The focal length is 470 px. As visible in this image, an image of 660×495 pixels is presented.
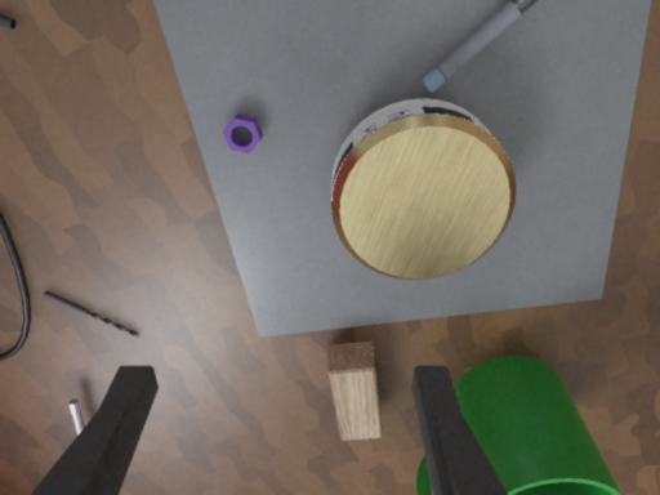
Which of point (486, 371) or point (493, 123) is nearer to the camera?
point (493, 123)

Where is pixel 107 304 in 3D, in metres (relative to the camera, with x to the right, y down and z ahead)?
(-0.139, 0.036, 0.296)

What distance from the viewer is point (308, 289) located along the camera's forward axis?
0.285 m

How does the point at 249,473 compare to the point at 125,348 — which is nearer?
the point at 125,348

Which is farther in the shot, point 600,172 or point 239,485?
point 239,485

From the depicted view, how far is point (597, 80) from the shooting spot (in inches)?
8.64

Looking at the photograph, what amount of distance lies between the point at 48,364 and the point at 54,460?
11.1cm

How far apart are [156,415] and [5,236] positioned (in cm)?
16.4

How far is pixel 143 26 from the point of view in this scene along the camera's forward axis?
0.213 meters

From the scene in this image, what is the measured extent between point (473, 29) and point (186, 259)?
0.634 ft

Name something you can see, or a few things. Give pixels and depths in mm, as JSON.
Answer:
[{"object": "nut", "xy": [239, 143], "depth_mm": 233}, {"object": "block", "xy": [355, 389], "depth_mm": 294}, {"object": "mug", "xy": [529, 431], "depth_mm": 264}, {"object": "pen", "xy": [476, 43], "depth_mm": 205}, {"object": "can", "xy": [420, 190], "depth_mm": 212}]

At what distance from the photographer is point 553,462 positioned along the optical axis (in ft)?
0.809

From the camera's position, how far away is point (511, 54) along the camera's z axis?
21.4cm

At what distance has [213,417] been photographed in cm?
34.9

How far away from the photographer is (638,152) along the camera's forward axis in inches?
9.41

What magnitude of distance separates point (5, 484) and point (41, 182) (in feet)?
0.982

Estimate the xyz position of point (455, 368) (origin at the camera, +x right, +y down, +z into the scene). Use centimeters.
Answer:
(8.5, 8.1, 31.9)

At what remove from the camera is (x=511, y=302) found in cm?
28.7
